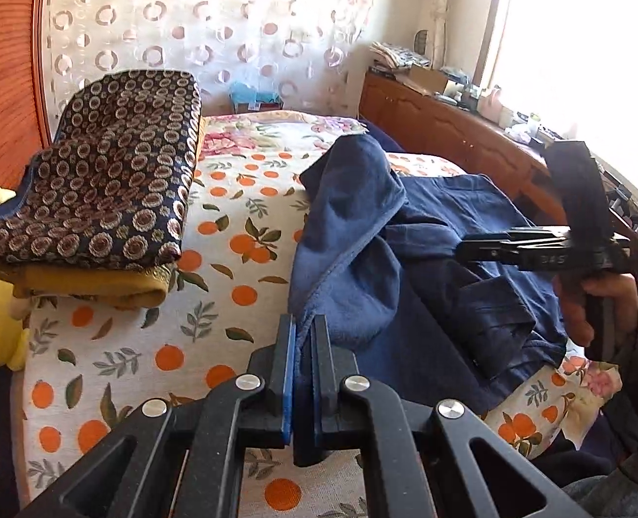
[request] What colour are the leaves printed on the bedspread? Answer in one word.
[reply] Green
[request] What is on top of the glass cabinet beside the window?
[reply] The cabinet is wooden, not glass; assorted clutter is on it.
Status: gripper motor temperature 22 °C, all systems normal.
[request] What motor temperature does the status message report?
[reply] 22 °C
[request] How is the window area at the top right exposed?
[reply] It is overexposed, so it looks almost pure white.
[request] Looking at this photo, what's the depth of the spot at pixel (196,76)? Tell me briefly.
[reply] Estimated at 1616 millimetres.
